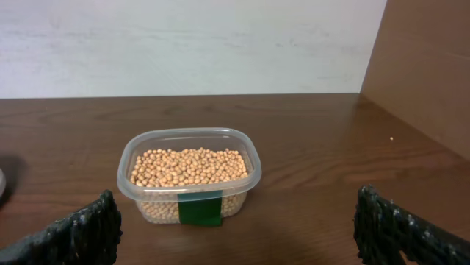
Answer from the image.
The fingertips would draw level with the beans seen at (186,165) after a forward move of 167 mm.
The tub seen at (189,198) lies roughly 151 mm from the fingertips.
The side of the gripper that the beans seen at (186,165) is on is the left.
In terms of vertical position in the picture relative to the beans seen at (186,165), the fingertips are further down.
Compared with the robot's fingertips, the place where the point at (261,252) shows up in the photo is lower.
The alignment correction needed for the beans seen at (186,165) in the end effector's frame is 55 mm to the left and 83 mm down.
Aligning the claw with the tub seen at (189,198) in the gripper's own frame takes 43 mm to the left and 87 mm down.
